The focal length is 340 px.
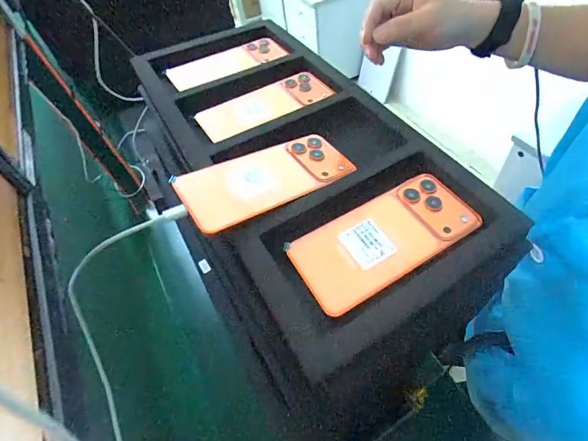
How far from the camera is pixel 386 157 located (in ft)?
1.114

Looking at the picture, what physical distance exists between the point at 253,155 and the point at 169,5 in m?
0.961

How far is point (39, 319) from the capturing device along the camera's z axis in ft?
0.796

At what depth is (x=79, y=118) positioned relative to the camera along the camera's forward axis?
2.365 ft

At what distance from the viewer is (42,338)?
0.773 feet

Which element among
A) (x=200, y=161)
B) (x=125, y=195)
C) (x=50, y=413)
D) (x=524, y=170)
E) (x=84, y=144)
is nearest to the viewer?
(x=50, y=413)

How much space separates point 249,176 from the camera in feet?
1.061

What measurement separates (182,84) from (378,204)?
333 millimetres

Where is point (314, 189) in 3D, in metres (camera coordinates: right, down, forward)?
(0.020, -0.030, 0.318)

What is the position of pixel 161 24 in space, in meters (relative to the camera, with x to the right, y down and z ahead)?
(-0.410, -0.611, 1.077)

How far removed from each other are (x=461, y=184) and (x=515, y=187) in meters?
1.031

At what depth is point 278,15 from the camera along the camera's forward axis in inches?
84.56

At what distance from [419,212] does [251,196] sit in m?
0.153

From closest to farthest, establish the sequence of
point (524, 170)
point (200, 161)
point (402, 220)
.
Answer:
point (402, 220) < point (200, 161) < point (524, 170)

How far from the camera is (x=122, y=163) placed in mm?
822

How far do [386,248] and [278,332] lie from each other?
370 mm

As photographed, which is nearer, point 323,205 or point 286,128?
point 323,205

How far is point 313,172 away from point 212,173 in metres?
0.096

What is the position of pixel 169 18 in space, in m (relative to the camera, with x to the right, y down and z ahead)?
(-0.382, -0.625, 1.068)

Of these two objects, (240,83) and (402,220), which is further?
(240,83)

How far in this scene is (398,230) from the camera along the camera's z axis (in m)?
0.292

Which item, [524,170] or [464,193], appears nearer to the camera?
[464,193]

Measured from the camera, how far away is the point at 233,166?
0.333 m
